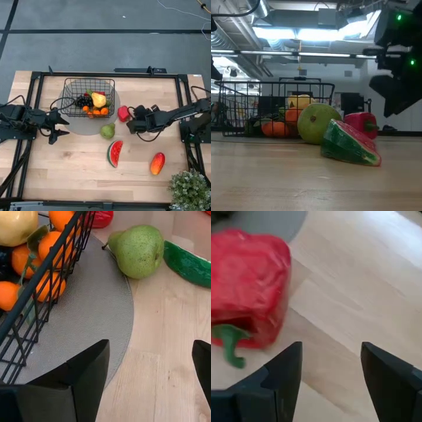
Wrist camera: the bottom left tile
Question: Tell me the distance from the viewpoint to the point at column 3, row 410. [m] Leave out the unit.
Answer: 0.039

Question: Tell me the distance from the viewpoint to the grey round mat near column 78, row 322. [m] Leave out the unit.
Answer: 0.259

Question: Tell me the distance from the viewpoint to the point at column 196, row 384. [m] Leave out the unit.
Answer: 0.223

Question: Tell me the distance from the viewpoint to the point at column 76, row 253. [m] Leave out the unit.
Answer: 0.282

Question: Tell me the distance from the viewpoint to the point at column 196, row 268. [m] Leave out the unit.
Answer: 0.296

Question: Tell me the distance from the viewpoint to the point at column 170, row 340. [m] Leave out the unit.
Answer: 0.254

